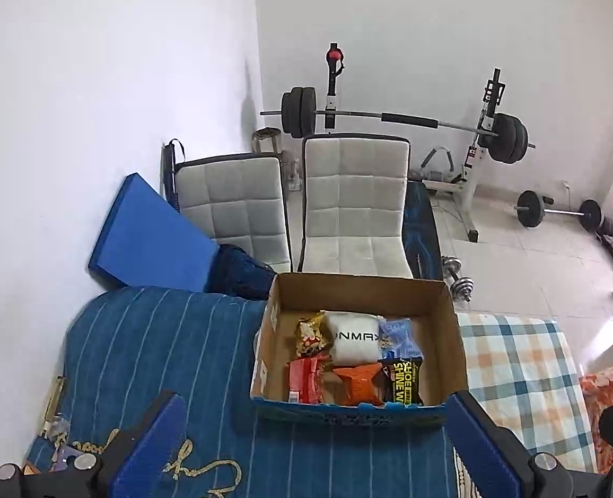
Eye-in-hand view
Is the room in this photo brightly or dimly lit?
The room is brightly lit.
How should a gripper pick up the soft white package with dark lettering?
Grip it gently around its sides and lift it straight up so it clears its neighbours.
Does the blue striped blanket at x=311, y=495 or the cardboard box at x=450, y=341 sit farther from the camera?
the cardboard box
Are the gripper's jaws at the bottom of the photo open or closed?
The gripper is open, with its two jaws spread wide apart.
